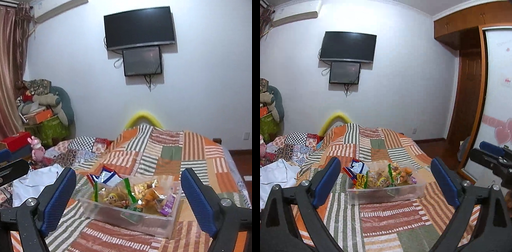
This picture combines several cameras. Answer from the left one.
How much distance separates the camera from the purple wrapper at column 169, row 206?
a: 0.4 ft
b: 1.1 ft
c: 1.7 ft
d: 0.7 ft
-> b
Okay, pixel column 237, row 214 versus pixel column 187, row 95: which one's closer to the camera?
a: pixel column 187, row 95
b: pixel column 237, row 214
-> b
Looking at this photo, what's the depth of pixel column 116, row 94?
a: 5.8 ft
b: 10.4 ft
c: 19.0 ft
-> a
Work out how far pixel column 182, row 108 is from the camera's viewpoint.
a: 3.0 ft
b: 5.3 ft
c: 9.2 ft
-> b
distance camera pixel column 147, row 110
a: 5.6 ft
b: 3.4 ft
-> a
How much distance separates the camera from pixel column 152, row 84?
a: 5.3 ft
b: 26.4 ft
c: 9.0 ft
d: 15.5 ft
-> a
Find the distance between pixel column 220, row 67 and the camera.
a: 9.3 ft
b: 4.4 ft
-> b
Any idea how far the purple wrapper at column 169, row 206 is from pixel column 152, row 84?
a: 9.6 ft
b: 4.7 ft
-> b
